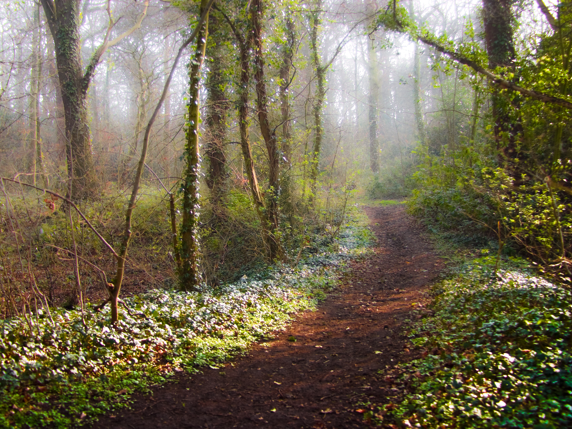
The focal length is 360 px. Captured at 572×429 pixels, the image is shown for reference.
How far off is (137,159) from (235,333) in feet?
26.7

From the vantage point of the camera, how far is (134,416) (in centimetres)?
359

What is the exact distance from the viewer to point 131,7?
1951 centimetres

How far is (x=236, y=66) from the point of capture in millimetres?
10136

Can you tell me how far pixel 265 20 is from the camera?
33.4 ft

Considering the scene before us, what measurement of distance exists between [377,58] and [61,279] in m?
38.0

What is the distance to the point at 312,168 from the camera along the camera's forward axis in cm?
1444

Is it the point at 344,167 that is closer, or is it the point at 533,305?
the point at 533,305

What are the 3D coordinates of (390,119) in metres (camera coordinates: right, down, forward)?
(13.43, -12.20, 46.26)

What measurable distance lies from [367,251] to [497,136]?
5.44 m

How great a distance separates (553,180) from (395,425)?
21.0 ft

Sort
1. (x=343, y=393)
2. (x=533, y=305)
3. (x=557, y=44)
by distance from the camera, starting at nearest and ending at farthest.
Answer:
(x=343, y=393), (x=533, y=305), (x=557, y=44)

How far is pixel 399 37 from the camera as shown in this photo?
1347 centimetres

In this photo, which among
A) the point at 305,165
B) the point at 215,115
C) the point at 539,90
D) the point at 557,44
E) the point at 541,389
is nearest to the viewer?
the point at 541,389

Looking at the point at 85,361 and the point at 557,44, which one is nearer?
the point at 85,361

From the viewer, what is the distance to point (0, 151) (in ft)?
32.3

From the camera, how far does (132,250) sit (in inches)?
386

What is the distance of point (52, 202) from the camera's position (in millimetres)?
6083

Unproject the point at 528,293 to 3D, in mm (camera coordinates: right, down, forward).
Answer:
(3850, 1248, 5776)

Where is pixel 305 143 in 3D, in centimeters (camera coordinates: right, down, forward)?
(79, -294, 1475)

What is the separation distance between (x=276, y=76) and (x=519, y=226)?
9.02 m

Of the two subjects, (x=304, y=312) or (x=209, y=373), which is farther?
(x=304, y=312)

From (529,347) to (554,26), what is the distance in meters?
7.11
